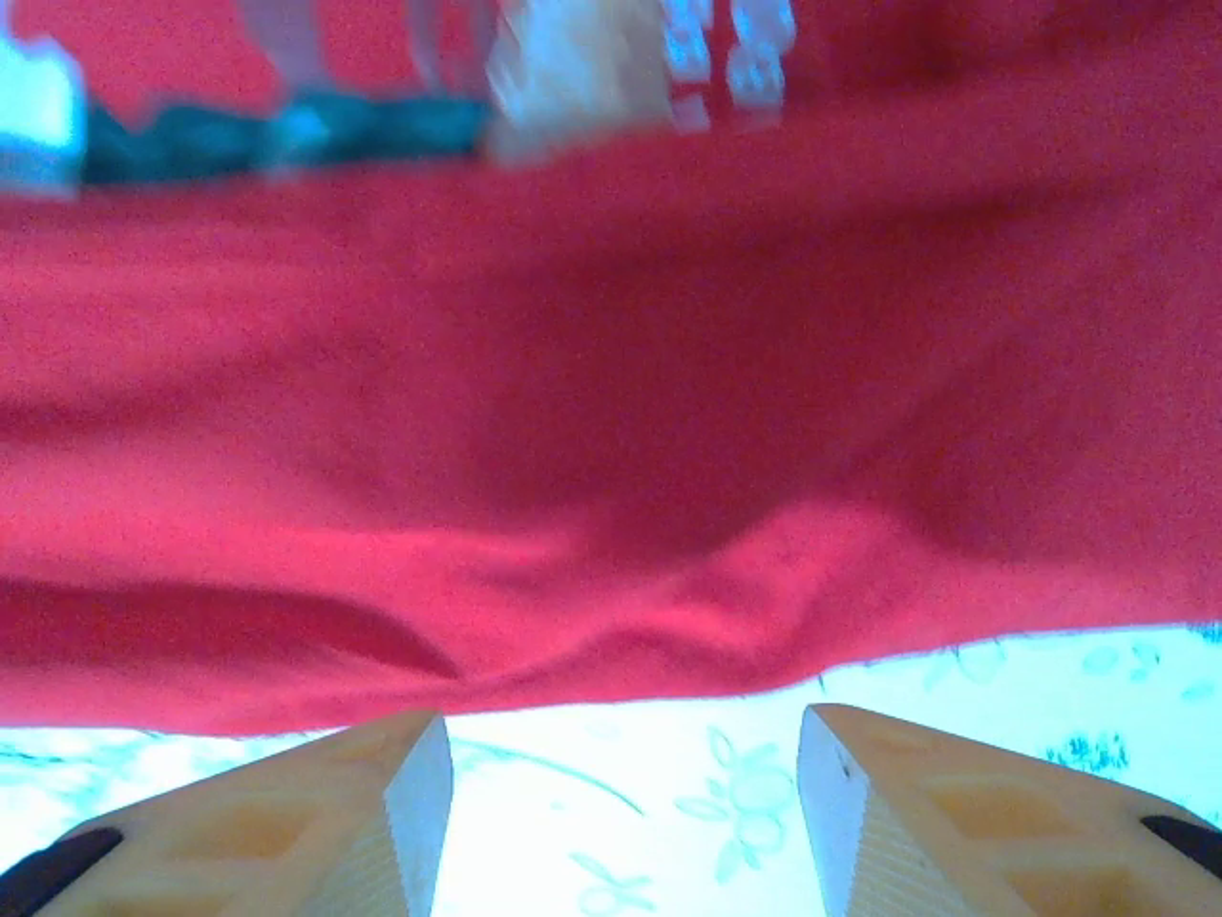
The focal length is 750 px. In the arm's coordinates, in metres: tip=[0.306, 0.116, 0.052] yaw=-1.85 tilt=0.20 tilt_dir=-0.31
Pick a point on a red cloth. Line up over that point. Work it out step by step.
Red cloth: at (728, 411)
Spot straight below the gripper: (621, 607)
Error right in the picture ≈ 0.019 m
Error up in the picture ≈ 0.033 m
Picture right, in the arm's axes = (cos(yaw), sin(yaw)) = (cos(-1.85), sin(-1.85)) = (-0.276, -0.961)
Picture up, in the arm's axes = (-sin(yaw), cos(yaw)) = (0.961, -0.276)
Move = error right × picture right + error up × picture up = 0.019 × (-0.276, -0.961) + 0.033 × (0.961, -0.276) = (0.026, -0.027) m
Goal = tip + move = (0.306, 0.116) + (0.026, -0.027) = (0.332, 0.089) m
Length of the move = √(0.026² + (-0.027)²) = 0.037 m
Lined up already (within 0.02 m)? 0.037 ≥ 0.02, so no
